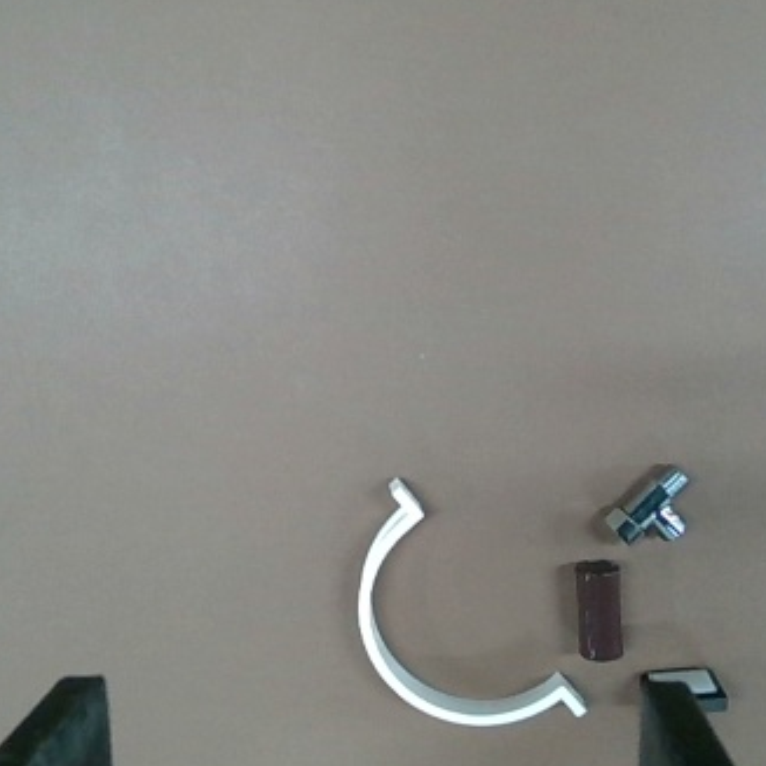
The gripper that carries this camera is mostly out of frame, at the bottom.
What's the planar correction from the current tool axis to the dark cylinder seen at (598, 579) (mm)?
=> 118 right, 98 down
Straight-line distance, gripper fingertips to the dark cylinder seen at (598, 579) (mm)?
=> 446
